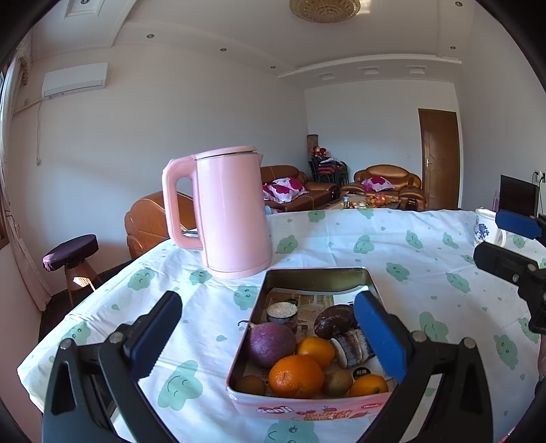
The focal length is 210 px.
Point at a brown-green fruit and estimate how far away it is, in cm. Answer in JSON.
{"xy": [251, 383], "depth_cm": 14.8}
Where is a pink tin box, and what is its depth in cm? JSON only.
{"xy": [319, 288], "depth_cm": 30.1}
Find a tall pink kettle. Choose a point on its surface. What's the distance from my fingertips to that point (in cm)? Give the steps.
Where the fingertips would meet: pixel (266, 287), depth ≈ 13.1 cm
Tall pink kettle: pixel (234, 240), depth ≈ 35.9 cm
Forward = object depth - fingertip depth = 35.9 - 13.1 = 22.8 cm
Right of the fingertips ≈ -5.7 cm
Down from the fingertips ≈ -2.2 cm
Distance = √(forward² + right² + down²) = √(22.8² + (-5.7)² + (-2.2)²) = 23.6 cm
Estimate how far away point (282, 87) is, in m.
3.569
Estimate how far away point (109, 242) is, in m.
1.783
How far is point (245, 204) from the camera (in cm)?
35.3
